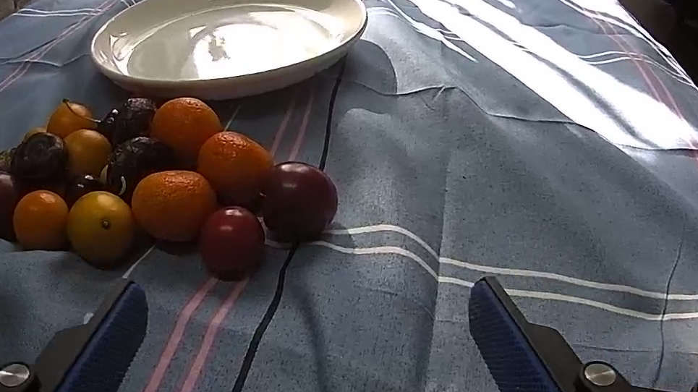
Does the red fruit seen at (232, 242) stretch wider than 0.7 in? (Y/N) Y.
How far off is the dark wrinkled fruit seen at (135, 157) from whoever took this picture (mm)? 229
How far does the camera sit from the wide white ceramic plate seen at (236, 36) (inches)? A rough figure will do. 16
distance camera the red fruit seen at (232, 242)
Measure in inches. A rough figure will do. 8
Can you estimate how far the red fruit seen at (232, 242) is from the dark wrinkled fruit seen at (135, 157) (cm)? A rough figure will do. 8
